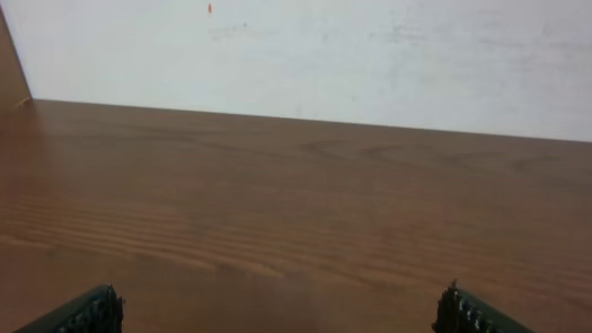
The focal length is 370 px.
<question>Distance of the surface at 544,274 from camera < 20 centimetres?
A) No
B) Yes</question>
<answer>A</answer>
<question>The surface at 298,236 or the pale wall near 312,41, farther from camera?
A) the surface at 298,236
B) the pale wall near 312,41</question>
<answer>B</answer>
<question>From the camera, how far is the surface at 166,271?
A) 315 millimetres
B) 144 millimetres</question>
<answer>A</answer>
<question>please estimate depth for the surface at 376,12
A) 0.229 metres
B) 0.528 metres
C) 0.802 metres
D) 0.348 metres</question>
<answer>B</answer>
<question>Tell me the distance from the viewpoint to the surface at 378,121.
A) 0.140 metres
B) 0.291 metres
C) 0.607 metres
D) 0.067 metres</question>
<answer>C</answer>
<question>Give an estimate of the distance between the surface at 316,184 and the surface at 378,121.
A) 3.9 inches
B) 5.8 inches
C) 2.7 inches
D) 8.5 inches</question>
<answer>D</answer>
